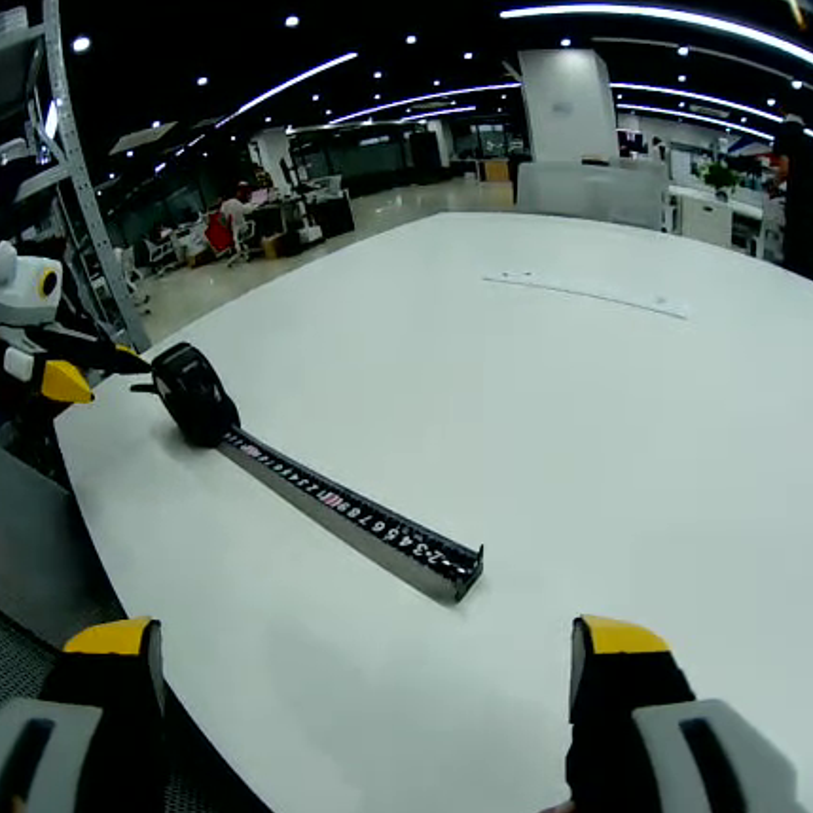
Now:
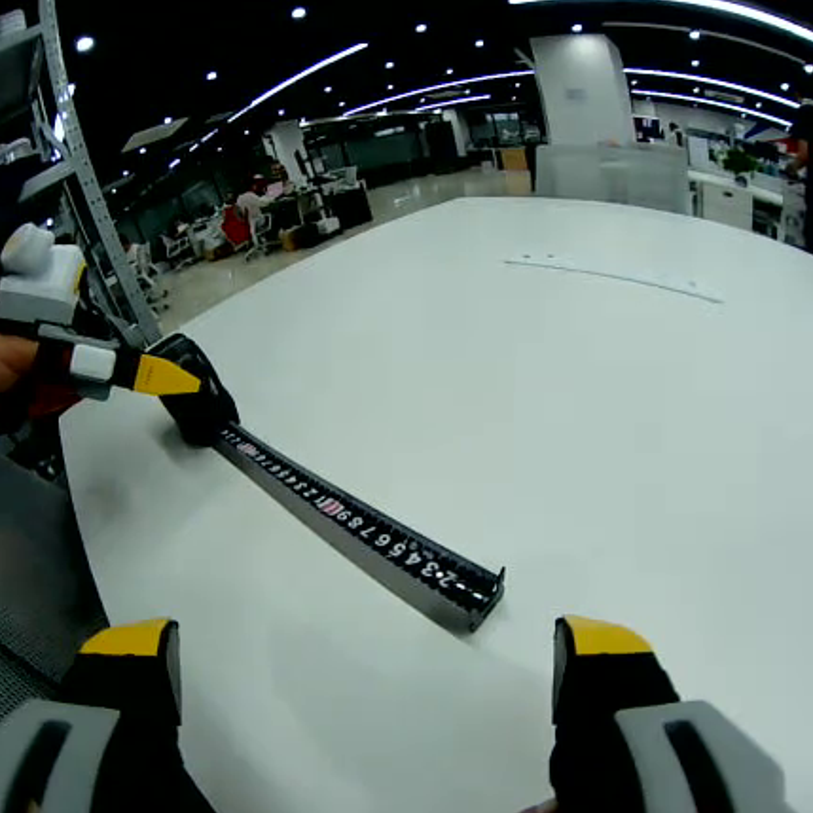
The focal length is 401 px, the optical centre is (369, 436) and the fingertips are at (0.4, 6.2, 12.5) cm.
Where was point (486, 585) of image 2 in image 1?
[468, 561]
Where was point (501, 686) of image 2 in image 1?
[484, 648]
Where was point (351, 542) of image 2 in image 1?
[350, 529]
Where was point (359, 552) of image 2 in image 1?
[357, 536]
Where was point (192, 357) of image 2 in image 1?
[198, 365]
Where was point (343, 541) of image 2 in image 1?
[343, 527]
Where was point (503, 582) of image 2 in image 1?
[482, 558]
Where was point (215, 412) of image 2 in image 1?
[217, 416]
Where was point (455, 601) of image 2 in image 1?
[442, 574]
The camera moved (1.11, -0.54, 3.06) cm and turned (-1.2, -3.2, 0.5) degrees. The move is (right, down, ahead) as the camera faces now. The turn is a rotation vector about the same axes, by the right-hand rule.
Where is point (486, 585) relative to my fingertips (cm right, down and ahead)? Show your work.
In image 1: (468, 561)
Lens distortion: too large to triangulate
Estimated depth ≈ 15.5 cm
Right of the camera ≈ 4.9 cm
Down from the camera ≈ 6.2 cm
Offset = (right, down, depth) − fingertips = (4.9, 6.2, 15.5) − (0.4, 6.2, 12.5) = (4.5, 0.0, 3.0) cm
Between the fingers? no
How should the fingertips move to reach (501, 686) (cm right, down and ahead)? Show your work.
In image 1: (484, 648)
Lens distortion: too large to triangulate
Estimated depth ≈ 13.2 cm
Right of the camera ≈ 5.3 cm
Down from the camera ≈ 10.1 cm
Offset = (right, down, depth) − fingertips = (5.3, 10.1, 13.2) − (0.4, 6.2, 12.5) = (4.9, 3.9, 0.7) cm
Between the fingers? no
